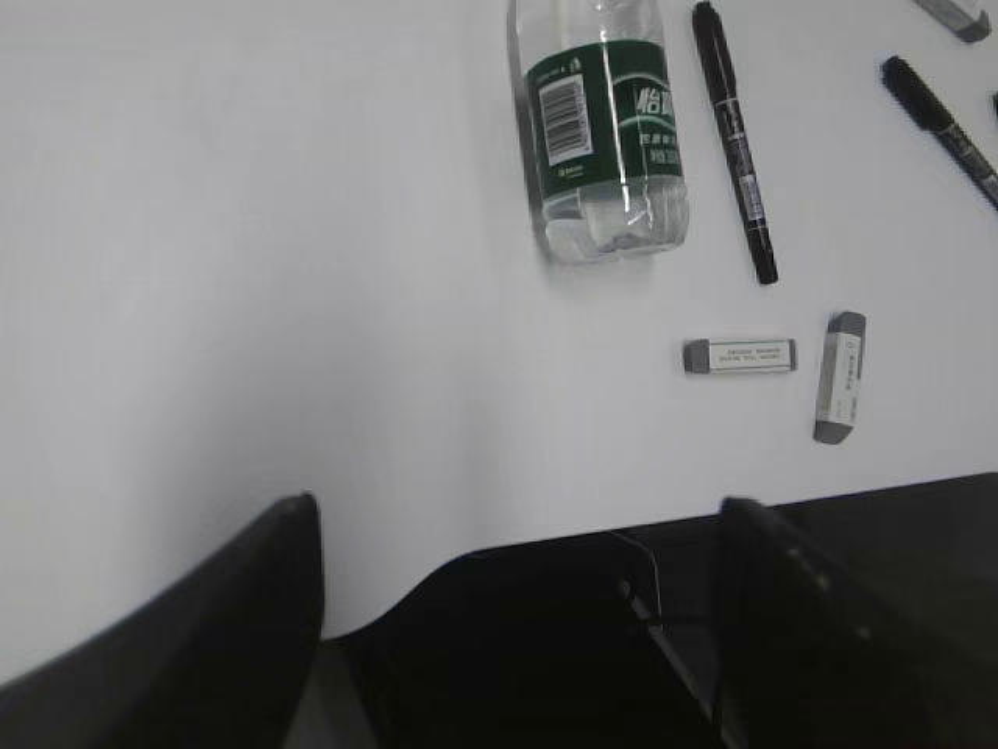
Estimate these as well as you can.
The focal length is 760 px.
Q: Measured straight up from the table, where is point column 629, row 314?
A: 0.0 centimetres.
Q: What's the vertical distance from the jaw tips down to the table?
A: 19.6 centimetres.
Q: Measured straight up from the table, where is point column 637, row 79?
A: 5.7 centimetres.
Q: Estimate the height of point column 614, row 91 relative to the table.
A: 5.5 centimetres.
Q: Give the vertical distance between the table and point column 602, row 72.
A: 5.4 centimetres.
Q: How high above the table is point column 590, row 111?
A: 5.1 centimetres.
